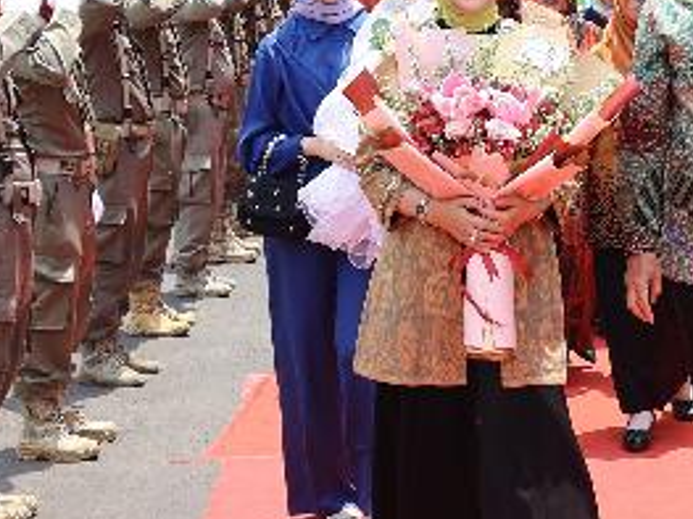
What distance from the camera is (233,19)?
15.1 m

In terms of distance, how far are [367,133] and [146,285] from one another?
6162mm

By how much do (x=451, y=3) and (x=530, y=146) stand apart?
540 millimetres

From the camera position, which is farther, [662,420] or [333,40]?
[662,420]

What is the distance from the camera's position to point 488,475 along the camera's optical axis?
649cm

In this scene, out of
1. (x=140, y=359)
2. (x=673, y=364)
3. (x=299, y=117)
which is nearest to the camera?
(x=299, y=117)

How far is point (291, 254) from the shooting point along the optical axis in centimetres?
779

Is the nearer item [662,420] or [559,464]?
[559,464]

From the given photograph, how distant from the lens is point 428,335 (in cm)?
657

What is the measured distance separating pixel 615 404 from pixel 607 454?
99 cm

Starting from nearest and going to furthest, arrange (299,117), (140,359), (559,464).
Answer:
(559,464) → (299,117) → (140,359)

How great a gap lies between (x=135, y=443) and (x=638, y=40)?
12.3 ft

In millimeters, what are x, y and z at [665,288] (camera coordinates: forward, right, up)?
(7086, 985, -90)

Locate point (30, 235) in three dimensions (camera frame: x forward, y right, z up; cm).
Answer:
(801, -107, 8)

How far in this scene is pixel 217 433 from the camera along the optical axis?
976 cm

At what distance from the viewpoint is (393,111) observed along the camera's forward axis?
651cm

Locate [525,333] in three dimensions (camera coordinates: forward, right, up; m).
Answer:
(6.44, 0.50, -0.21)

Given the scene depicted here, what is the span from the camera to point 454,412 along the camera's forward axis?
6759 millimetres

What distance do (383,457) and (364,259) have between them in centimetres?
68

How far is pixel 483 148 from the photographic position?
6.39 m

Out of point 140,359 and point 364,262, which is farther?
point 140,359

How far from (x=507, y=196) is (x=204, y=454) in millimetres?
3286

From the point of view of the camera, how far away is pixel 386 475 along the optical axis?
697 cm
